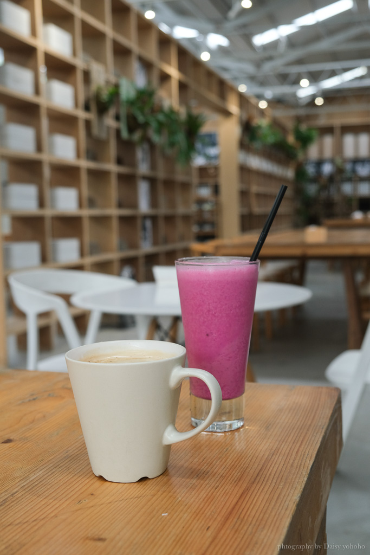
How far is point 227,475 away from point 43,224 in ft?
11.4

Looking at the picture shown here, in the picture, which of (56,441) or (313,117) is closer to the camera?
(56,441)

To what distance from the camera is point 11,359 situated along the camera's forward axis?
3.50m

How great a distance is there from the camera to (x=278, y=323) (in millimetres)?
4539

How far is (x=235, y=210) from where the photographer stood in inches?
311

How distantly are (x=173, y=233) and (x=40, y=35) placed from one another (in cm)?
262

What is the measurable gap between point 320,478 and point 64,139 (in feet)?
12.1

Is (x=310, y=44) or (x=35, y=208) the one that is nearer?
(x=35, y=208)

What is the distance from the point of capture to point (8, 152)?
332cm

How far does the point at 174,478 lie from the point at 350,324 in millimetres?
2649

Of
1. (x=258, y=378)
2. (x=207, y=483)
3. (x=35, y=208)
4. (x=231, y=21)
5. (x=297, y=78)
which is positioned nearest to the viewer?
(x=207, y=483)

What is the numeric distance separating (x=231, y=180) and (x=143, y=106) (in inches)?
142

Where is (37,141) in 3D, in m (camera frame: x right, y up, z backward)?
(-0.99, 0.91, -3.67)

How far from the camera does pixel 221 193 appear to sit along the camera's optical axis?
7.99 metres

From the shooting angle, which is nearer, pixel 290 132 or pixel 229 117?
pixel 229 117

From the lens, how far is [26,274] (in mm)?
2176

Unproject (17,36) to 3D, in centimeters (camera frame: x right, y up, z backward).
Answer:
(-101, 145, -330)

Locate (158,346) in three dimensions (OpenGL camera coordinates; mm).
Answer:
(-23, -60, -481)

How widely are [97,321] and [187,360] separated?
1524 mm

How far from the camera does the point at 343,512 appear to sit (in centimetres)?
154

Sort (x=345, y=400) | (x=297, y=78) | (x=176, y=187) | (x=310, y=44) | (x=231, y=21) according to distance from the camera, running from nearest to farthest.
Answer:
(x=345, y=400), (x=176, y=187), (x=231, y=21), (x=310, y=44), (x=297, y=78)

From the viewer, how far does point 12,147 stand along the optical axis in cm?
339

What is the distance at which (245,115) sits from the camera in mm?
8516
